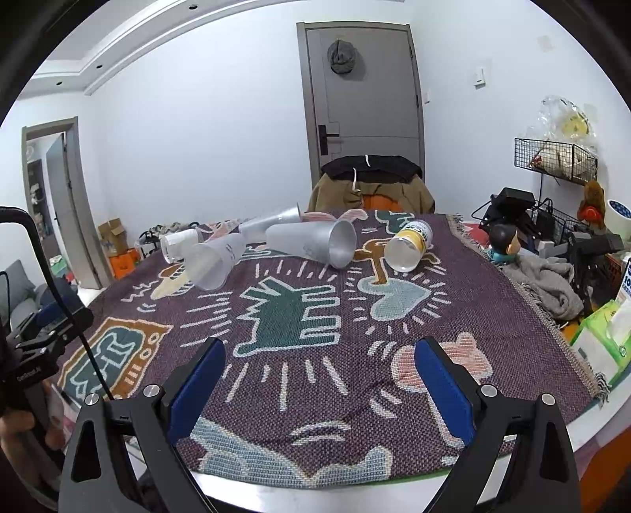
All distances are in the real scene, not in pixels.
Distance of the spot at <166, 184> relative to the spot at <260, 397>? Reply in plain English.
Close to 224.5 centimeters.
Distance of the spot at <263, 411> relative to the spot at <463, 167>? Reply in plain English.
Close to 141.3 centimeters.
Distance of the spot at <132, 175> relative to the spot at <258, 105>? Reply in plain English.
Close to 142.7 centimeters.
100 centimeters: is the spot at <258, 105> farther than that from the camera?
yes
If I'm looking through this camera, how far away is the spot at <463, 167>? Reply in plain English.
I'd estimate 107.9 centimeters.
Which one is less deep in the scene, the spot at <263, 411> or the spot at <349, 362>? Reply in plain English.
Going with the spot at <263, 411>.
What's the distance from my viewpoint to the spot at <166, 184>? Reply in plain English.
It's 178.2 centimeters away.
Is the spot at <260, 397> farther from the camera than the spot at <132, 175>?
no
